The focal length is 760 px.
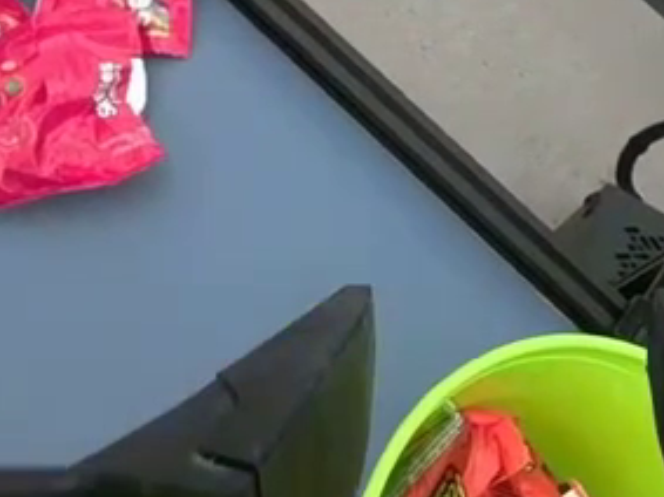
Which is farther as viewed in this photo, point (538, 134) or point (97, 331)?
point (538, 134)

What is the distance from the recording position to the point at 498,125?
137.7cm

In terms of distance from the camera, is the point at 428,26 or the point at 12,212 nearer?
the point at 12,212

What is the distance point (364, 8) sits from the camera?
4.649 feet

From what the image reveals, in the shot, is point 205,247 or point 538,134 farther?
point 538,134

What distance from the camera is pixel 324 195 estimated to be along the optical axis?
0.364 meters

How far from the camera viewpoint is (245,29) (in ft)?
1.271

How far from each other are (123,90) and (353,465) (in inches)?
11.58

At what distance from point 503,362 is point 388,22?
1.268 meters

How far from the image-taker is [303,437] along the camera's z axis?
0.071 meters

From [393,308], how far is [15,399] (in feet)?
0.510

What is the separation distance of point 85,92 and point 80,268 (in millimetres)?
76

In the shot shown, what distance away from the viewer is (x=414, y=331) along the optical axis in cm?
34.8

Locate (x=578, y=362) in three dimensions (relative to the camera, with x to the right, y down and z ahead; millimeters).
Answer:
(83, 38, 248)

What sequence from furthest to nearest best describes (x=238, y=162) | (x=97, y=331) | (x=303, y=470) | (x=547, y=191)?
(x=547, y=191), (x=238, y=162), (x=97, y=331), (x=303, y=470)

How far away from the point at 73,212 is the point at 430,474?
0.187m

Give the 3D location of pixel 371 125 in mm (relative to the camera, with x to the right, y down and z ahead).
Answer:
(21, -61, 376)

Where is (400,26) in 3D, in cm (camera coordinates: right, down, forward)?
(13.2, -42.3, 141.6)

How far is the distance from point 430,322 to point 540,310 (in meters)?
0.056

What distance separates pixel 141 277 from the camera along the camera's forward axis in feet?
1.118

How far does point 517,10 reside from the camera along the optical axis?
1.472 metres

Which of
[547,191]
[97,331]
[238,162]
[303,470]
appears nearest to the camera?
[303,470]

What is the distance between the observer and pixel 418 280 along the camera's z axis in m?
0.356
